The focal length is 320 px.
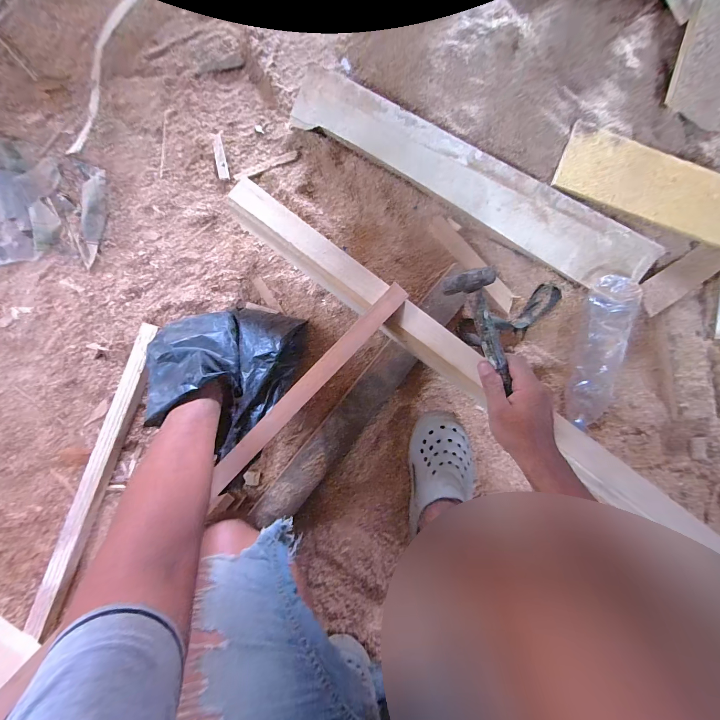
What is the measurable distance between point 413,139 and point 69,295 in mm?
711

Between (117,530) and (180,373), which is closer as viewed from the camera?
(117,530)

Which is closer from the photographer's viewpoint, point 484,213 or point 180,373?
point 180,373

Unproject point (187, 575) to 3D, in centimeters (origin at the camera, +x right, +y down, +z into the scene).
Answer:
(-16.1, 20.2, 29.4)

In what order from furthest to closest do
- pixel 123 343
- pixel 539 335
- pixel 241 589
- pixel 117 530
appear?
pixel 539 335
pixel 123 343
pixel 241 589
pixel 117 530

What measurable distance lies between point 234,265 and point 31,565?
70.4cm

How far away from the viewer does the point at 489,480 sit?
2.147 feet

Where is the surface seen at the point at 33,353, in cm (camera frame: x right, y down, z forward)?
(-63.6, -1.2, 61.4)

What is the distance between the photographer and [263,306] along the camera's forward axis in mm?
628

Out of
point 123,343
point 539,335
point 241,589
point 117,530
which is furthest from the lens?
point 539,335

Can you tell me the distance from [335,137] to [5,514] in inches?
38.10

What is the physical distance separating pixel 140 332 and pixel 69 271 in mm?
186

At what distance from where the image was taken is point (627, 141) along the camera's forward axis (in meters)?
0.609

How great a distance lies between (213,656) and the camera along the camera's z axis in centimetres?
37.7

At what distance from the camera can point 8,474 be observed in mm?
586

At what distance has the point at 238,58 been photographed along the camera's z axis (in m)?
0.640

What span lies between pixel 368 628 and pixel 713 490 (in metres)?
0.819

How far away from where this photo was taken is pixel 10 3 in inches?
24.62

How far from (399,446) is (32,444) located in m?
0.704

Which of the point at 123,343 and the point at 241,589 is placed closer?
the point at 241,589

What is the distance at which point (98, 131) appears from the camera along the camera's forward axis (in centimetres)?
62.1

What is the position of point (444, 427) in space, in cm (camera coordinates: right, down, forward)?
(16.0, 12.9, 59.6)

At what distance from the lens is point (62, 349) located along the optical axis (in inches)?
23.58
